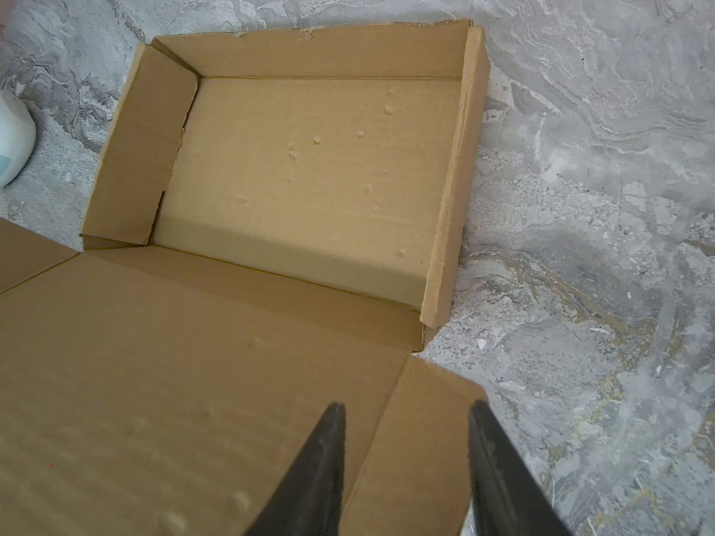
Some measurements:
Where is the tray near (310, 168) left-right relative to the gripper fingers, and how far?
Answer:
Looks like 7.0 centimetres left.
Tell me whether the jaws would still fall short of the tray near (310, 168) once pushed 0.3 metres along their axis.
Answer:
no
